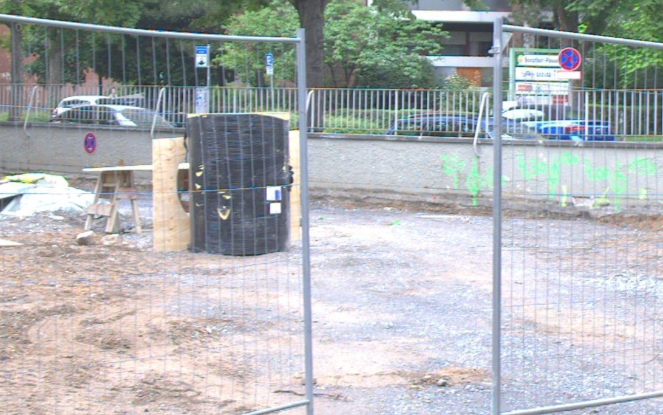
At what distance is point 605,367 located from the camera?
13.5 m

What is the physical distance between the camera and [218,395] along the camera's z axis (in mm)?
11688

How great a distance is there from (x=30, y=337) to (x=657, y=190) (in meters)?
16.7

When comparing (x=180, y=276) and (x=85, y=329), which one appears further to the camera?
(x=180, y=276)

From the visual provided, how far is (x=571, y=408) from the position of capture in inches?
467

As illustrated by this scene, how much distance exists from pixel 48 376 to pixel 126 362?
1047 millimetres

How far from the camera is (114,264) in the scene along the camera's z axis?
20.8 m

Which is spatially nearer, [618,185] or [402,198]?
[618,185]

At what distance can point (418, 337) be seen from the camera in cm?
1502

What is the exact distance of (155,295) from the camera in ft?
58.4

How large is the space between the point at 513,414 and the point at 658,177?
59.0 ft

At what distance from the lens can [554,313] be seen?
54.7ft

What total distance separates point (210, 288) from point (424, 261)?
3.83m

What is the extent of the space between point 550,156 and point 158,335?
57.5 ft

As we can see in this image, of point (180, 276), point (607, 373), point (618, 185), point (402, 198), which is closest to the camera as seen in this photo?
point (607, 373)

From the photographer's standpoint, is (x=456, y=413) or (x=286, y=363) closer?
(x=456, y=413)

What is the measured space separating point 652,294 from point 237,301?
3640 mm

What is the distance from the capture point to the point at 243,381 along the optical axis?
12.5 meters

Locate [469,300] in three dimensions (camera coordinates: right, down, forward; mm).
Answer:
(1179, 792, 17795)

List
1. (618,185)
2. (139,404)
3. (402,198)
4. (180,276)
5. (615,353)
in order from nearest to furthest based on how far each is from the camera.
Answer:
1. (139,404)
2. (615,353)
3. (180,276)
4. (618,185)
5. (402,198)

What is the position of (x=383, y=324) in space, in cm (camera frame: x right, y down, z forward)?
(40, 88, 1588)

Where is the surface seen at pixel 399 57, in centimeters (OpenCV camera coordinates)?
(229, -506, 7056)

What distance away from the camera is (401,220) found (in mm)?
28014
